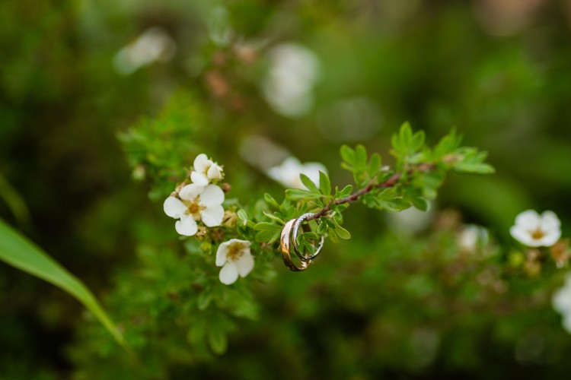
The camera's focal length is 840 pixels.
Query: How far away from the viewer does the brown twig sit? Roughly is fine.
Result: 37 centimeters
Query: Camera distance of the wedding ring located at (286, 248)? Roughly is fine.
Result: 34 centimeters
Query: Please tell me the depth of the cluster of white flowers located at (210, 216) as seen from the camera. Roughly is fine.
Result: 36 centimeters
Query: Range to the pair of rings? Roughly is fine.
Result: 34 centimeters
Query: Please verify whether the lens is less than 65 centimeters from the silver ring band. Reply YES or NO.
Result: YES
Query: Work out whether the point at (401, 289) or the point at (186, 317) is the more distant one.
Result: The point at (401, 289)
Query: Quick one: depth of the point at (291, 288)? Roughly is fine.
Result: 55 centimeters
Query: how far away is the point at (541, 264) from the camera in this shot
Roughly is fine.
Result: 44 centimeters
